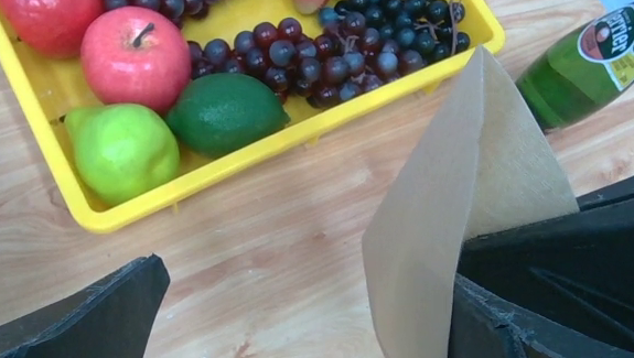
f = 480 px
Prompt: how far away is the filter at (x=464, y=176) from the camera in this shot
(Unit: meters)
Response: about 0.124 m

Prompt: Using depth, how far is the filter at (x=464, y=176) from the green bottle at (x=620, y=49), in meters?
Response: about 0.314 m

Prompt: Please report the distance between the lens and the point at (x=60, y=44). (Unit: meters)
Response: about 0.346 m

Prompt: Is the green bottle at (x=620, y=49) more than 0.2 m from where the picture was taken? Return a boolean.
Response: true

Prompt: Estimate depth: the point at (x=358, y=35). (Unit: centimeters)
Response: about 40.9 cm

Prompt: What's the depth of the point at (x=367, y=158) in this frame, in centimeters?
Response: about 42.3 cm

